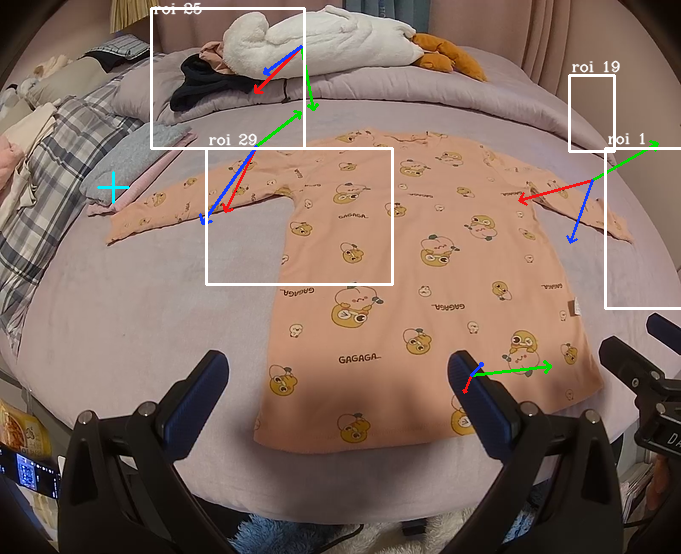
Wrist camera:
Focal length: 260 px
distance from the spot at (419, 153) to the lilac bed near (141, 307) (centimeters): 42.8
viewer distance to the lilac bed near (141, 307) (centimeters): 22.5
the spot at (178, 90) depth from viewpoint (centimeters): 46.9
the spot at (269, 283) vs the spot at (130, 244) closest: spot at (269, 283)
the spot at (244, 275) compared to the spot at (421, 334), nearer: spot at (421, 334)
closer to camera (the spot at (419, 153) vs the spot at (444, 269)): spot at (444, 269)
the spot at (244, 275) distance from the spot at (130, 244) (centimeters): 20.6
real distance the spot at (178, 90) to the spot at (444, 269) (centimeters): 77.5
